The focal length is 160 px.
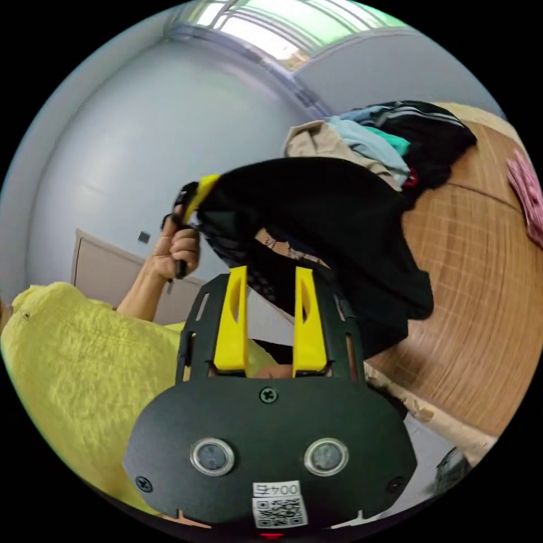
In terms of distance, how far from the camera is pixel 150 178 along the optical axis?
4.471ft

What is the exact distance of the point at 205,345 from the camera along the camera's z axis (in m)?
0.07

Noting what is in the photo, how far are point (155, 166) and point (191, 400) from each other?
2.35m

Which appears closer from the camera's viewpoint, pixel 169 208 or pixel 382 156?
pixel 382 156

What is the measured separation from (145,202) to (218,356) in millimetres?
2256

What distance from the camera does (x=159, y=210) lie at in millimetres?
1566

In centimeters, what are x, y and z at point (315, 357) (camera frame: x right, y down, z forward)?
(2.0, 3.8, 6.5)

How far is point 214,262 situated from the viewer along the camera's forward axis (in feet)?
7.04

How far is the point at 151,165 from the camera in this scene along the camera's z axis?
1.30 m

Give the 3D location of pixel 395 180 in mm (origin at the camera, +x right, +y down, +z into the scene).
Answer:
(512, -393, 463)

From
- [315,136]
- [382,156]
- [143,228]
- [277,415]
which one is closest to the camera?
[277,415]

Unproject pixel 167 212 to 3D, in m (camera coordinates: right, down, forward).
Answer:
(-1.313, -0.780, 1.623)

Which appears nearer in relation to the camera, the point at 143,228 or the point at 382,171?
the point at 382,171

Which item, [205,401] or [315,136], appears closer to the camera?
[205,401]

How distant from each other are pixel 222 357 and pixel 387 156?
32.08 inches

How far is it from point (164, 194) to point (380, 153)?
7.034ft

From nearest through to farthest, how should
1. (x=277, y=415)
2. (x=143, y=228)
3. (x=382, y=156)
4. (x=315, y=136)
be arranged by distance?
1. (x=277, y=415)
2. (x=382, y=156)
3. (x=315, y=136)
4. (x=143, y=228)

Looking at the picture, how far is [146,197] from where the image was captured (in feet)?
4.68

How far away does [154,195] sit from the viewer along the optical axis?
147.1 cm

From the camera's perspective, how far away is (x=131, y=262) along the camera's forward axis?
1.58m

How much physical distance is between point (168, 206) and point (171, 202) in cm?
5.6

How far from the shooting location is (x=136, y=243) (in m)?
1.55

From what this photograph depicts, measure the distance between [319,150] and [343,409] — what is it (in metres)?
0.93
